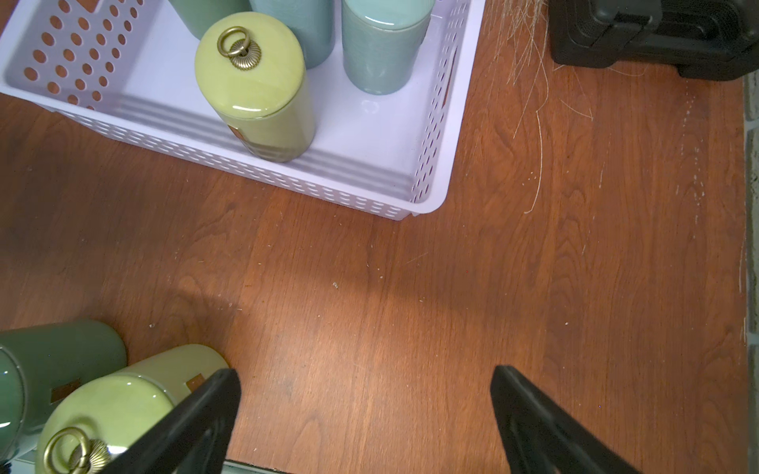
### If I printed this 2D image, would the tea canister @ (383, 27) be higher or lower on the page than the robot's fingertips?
higher

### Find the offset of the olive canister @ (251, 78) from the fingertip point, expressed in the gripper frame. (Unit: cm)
8.2 centimeters left; 9.5 centimeters up; 14.8 centimeters forward

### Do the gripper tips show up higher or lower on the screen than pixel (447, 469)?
higher

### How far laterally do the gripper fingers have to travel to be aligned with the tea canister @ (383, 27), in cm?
1.1 centimeters right

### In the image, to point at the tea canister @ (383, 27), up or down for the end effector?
up

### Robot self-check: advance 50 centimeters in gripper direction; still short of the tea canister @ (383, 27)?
no

